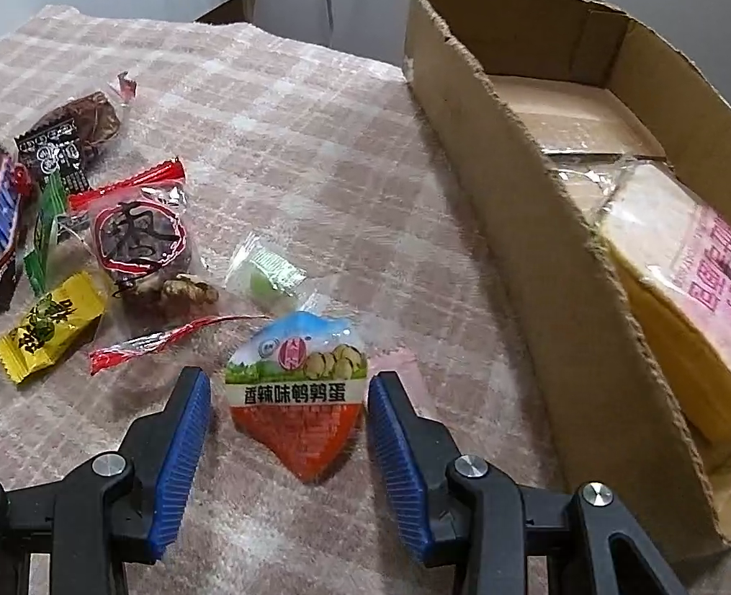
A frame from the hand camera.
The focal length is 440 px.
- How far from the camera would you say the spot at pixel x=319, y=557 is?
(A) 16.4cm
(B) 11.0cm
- (B) 11.0cm
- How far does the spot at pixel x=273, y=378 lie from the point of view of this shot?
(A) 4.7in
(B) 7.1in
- (A) 4.7in
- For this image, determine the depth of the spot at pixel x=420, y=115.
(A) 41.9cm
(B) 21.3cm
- (B) 21.3cm
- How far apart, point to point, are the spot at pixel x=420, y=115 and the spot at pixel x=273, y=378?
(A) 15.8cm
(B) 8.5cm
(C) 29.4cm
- (A) 15.8cm
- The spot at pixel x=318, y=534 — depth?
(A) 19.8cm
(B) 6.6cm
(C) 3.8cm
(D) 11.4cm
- (D) 11.4cm
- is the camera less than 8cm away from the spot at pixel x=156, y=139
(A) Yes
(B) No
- (B) No
